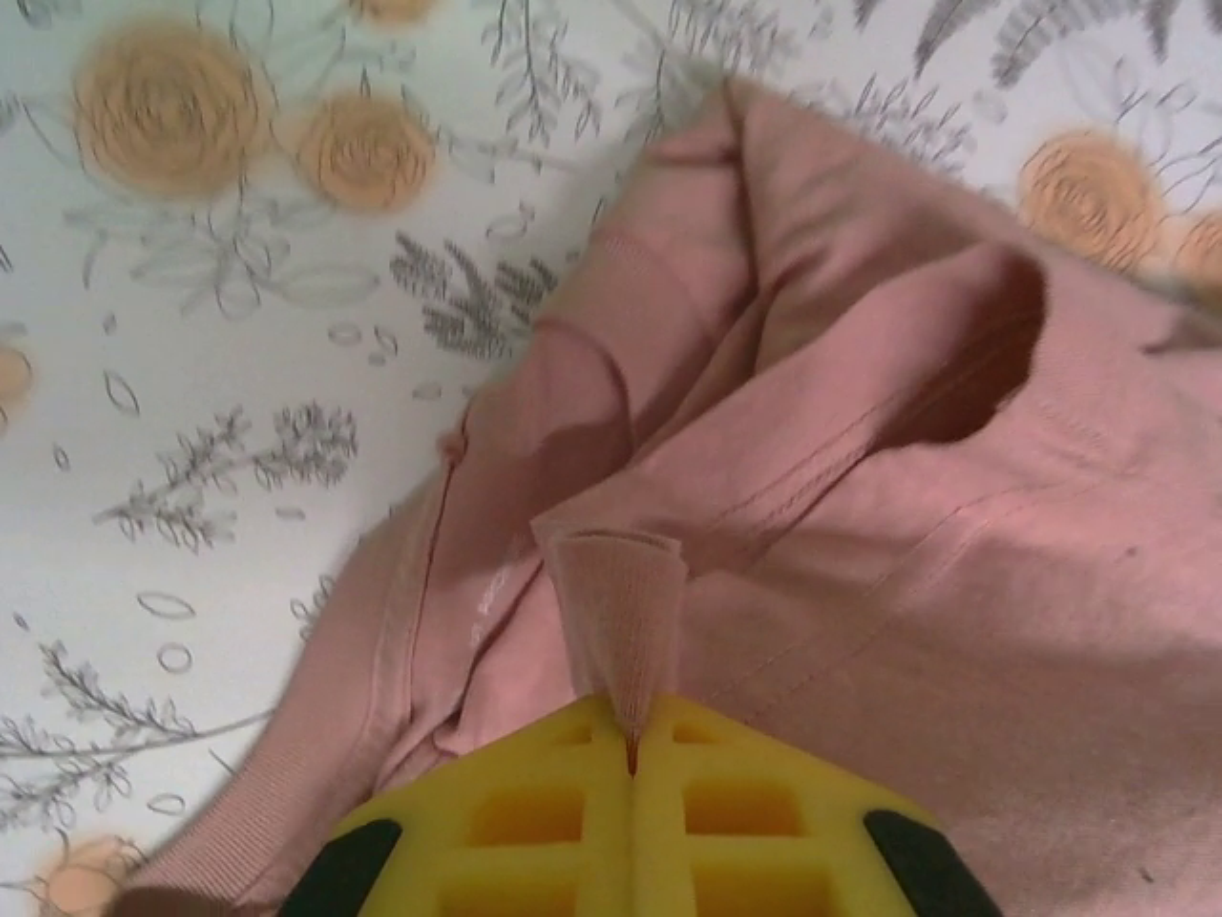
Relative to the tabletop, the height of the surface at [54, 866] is 0.0 centimeters.
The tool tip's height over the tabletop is 7.3 centimeters.
